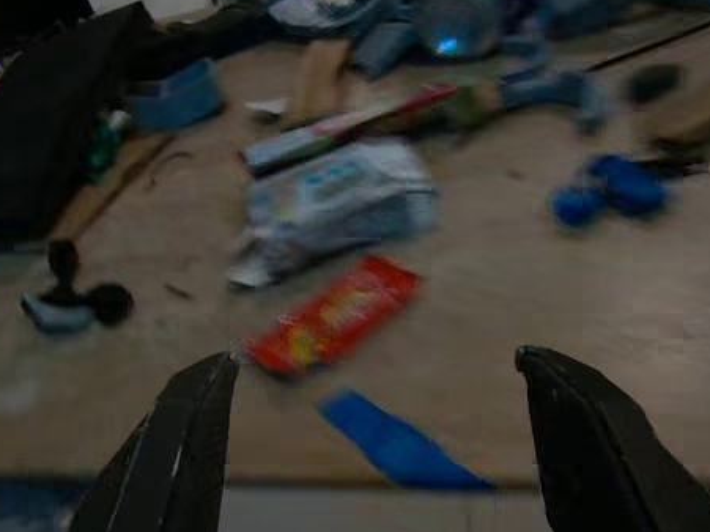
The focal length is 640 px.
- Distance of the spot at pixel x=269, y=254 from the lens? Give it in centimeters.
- around 29.0 cm
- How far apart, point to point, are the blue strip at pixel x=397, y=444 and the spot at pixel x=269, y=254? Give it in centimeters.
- around 12.0 cm
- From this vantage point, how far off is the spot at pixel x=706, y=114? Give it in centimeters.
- around 28.6 cm
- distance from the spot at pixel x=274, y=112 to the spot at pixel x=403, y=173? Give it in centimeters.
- around 17.6 cm
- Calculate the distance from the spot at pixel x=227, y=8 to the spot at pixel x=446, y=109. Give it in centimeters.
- around 39.1 cm
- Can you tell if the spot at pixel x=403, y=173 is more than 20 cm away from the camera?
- yes
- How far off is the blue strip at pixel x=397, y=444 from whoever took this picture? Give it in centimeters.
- around 20.2 cm
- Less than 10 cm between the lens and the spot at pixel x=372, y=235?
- no
